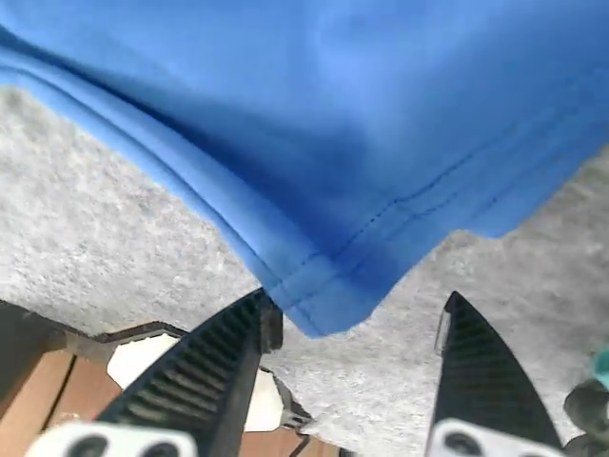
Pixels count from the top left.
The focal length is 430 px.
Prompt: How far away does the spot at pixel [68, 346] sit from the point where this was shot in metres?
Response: 0.276

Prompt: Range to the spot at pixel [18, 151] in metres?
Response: 0.156

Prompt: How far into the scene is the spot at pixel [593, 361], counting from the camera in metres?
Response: 0.183

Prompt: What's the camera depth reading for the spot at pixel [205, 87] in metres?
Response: 0.124

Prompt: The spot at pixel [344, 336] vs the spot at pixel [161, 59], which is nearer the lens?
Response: spot at pixel [161, 59]

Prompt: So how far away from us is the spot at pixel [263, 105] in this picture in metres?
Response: 0.124

